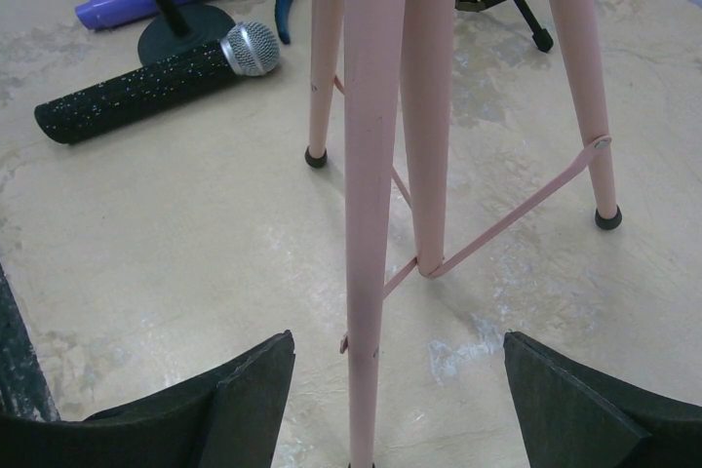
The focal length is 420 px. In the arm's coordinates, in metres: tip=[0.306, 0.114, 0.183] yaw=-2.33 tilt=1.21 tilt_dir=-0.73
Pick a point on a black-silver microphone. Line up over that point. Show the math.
Black-silver microphone: pixel (140, 93)
Where the gripper would land: (416, 400)
Gap right in the picture ≈ -0.258 m
Gap up in the picture ≈ 0.275 m
Picture right, in the arm's axes = (cos(yaw), sin(yaw)) = (cos(-2.33), sin(-2.33)) = (-0.688, -0.725)
Picture up, in the arm's axes = (-sin(yaw), cos(yaw)) = (0.725, -0.688)
Move = gap right × picture right + gap up × picture up = -0.258 × (-0.688, -0.725) + 0.275 × (0.725, -0.688) = (0.377, -0.002) m
Goal = tip + move = (0.306, 0.114) + (0.377, -0.002) = (0.683, 0.112) m
Distance to move = √(0.377² + (-0.002)²) = 0.377 m
Lined up already (within 0.02 m)? 0.377 ≥ 0.02, so no
